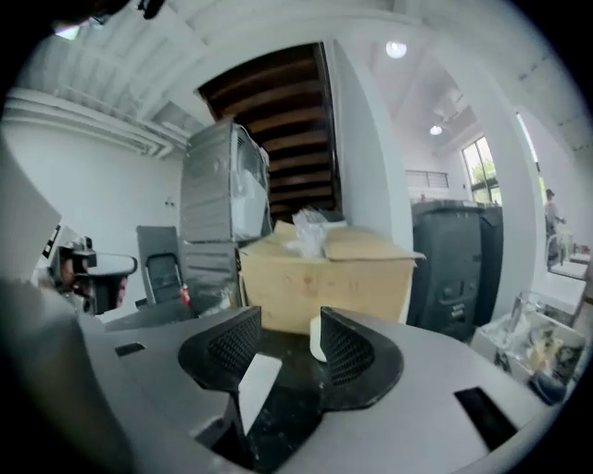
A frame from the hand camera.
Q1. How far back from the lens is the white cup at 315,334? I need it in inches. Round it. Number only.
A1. 13

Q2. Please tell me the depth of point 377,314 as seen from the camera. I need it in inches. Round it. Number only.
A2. 14

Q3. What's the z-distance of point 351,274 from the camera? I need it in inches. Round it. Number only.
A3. 14

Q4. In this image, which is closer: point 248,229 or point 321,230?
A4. point 321,230

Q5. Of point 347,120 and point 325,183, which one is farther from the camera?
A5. point 325,183

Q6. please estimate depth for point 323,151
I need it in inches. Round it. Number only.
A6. 66

